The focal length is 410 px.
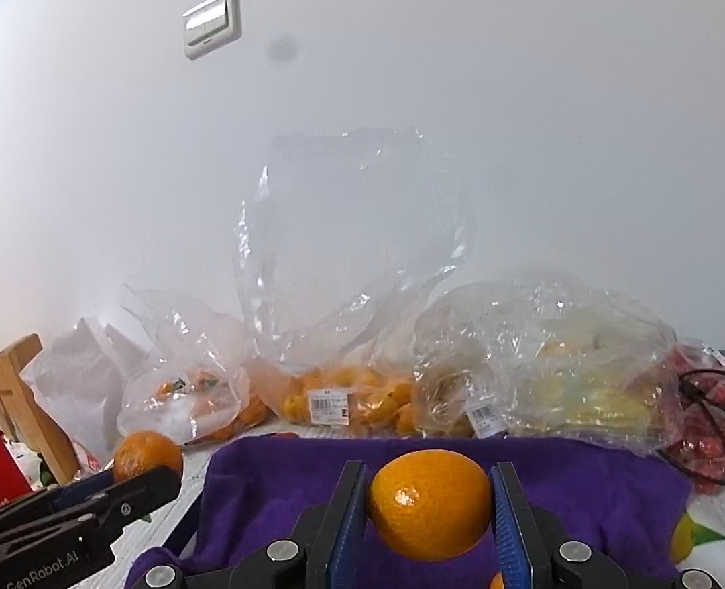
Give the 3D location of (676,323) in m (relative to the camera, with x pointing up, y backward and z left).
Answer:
(-0.018, -0.381, -0.363)

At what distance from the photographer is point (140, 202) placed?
1.861 ft

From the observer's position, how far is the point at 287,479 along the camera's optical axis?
336mm

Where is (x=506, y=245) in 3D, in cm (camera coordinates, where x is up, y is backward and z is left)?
(5.6, -43.0, -15.4)

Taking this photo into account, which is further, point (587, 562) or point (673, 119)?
point (673, 119)

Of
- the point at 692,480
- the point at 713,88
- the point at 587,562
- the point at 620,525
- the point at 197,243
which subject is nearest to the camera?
the point at 587,562

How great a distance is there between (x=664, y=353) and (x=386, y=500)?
0.737 feet

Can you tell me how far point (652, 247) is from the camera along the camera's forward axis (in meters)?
0.372

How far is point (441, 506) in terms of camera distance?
0.289 feet

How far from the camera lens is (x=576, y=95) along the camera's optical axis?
35.8 cm

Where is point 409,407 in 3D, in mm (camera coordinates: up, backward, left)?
(-107, -382, -44)

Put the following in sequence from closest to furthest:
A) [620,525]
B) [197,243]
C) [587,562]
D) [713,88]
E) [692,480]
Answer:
[587,562] < [620,525] < [692,480] < [713,88] < [197,243]

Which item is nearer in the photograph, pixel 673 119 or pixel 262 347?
pixel 262 347

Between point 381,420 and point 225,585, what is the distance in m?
0.324

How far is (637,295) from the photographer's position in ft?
1.285

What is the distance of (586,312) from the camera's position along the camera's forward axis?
0.178 metres

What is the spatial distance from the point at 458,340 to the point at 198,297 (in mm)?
420

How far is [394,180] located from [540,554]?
299 mm

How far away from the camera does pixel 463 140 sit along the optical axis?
412 mm

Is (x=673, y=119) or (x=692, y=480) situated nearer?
(x=692, y=480)

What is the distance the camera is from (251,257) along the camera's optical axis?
0.841 feet

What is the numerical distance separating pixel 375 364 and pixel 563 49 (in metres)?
0.384

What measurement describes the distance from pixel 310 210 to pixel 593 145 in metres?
0.295
